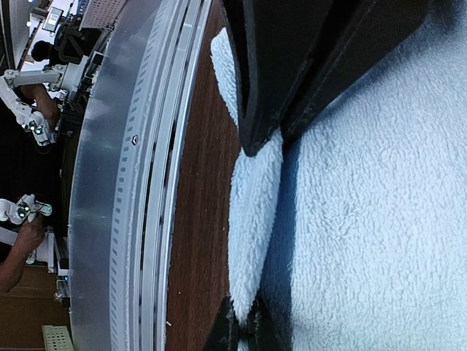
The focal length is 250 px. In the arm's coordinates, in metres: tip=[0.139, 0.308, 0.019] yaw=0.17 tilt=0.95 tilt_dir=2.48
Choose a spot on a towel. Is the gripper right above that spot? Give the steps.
Towel: at (363, 273)
Where the gripper would land: (249, 304)
Offset right in the picture ≈ 0.049 m
Offset up in the picture ≈ 0.017 m
Picture right, in the arm's axes = (cos(yaw), sin(yaw)) = (cos(0.17), sin(0.17)) = (0.986, 0.169)
Picture up, in the arm's axes = (-sin(yaw), cos(yaw)) = (-0.169, 0.986)
Move = offset right × picture right + offset up × picture up = 0.049 × (0.986, 0.169) + 0.017 × (-0.169, 0.986) = (0.045, 0.025) m
New position = tip + move = (0.139, 0.308) + (0.045, 0.025) = (0.184, 0.333) m
Distance to move = √(0.045² + 0.025²) = 0.051 m
Lined up (within 0.02 m)? 0.051 ≥ 0.02, so no
